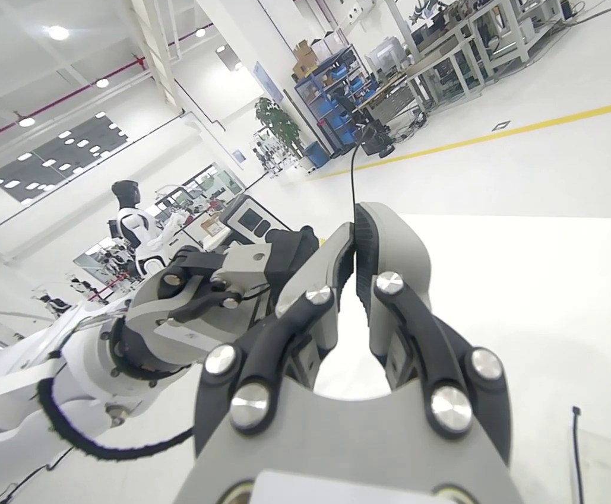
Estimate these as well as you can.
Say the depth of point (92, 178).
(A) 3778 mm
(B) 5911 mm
B
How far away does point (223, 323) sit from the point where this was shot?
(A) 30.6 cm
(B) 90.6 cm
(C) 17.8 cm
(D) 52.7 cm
C
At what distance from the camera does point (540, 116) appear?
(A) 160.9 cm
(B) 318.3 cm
A
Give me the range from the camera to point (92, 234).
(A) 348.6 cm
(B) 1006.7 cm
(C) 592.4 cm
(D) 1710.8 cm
C
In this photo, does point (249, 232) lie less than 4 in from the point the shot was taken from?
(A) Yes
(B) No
B
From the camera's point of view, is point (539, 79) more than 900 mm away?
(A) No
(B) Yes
B
